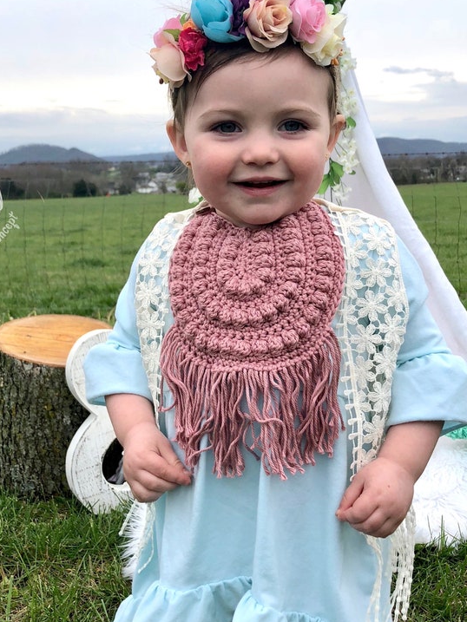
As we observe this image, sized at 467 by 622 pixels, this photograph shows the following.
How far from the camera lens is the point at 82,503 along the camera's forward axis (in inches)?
124

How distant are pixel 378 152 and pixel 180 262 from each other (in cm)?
175

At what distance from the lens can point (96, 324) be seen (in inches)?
139

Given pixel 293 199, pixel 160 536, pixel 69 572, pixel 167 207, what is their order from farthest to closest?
pixel 167 207, pixel 69 572, pixel 160 536, pixel 293 199

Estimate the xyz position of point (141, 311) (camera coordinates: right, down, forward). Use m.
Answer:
(-0.21, 0.00, 1.66)

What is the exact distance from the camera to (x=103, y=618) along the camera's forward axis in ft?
8.30

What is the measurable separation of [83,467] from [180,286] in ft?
5.86

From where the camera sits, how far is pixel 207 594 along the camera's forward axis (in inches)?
63.7

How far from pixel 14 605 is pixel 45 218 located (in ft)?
25.0

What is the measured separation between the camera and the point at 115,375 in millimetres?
1708

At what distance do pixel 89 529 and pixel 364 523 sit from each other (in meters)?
1.73

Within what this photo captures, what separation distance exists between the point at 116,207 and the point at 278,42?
8.16 meters

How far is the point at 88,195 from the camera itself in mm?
8621

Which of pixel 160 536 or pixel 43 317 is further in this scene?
pixel 43 317

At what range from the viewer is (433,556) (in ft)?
9.23

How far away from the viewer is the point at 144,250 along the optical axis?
1701 millimetres

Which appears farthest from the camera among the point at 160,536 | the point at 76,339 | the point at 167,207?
the point at 167,207

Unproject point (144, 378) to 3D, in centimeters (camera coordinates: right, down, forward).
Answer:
(-20, 16, 171)

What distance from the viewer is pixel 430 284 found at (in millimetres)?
3307

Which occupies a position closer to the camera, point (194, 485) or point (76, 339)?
point (194, 485)

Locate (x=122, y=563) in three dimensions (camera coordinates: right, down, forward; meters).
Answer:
(-0.41, 0.93, 2.76)

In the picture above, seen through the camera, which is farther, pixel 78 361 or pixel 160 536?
pixel 78 361

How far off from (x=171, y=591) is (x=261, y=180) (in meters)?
0.90
